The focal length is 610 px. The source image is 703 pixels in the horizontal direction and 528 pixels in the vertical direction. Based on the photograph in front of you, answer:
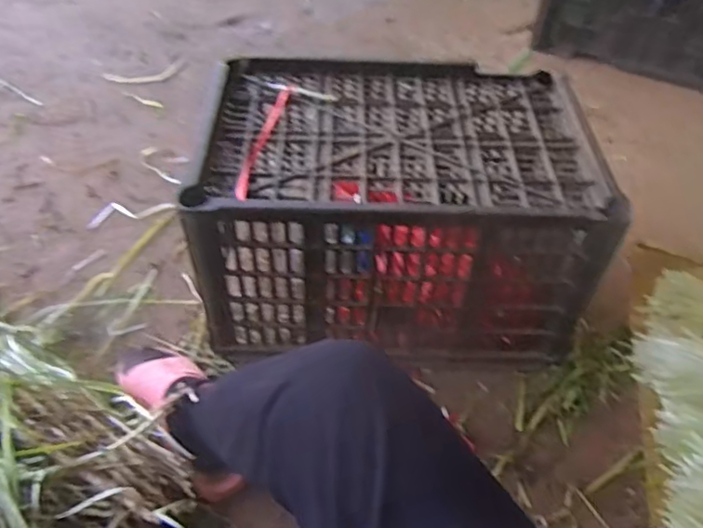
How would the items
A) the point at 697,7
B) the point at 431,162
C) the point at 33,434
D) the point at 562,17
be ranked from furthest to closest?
the point at 562,17 → the point at 697,7 → the point at 431,162 → the point at 33,434

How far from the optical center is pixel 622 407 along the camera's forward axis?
835mm

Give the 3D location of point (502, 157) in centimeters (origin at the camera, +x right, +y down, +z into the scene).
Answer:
(18.5, -13.0, 75.8)

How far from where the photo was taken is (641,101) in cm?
136.9

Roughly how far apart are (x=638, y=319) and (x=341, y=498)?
0.67 m

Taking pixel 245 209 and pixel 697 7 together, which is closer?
pixel 245 209

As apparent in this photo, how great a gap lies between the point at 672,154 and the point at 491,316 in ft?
2.46

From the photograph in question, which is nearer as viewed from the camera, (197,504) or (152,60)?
(197,504)

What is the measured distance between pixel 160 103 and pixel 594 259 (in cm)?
92.8

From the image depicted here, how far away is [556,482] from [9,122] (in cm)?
117.3

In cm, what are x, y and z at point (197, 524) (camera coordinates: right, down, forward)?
(-17.7, 29.8, 69.9)

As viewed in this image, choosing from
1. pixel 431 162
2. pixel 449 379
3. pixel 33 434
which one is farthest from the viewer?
pixel 449 379

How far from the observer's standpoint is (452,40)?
59.41 inches

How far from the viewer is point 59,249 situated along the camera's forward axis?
3.240 feet

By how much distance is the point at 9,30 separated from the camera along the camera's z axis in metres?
1.44

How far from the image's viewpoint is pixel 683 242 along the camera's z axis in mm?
1054

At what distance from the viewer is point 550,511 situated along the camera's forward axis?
2.415 ft

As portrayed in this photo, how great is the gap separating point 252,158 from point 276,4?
1.02m

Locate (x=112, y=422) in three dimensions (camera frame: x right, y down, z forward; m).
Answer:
(-0.282, 0.187, 0.718)

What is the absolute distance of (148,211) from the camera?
105.2cm

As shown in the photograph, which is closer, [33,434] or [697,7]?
[33,434]

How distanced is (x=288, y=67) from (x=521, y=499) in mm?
658

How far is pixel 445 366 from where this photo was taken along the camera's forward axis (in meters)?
0.87
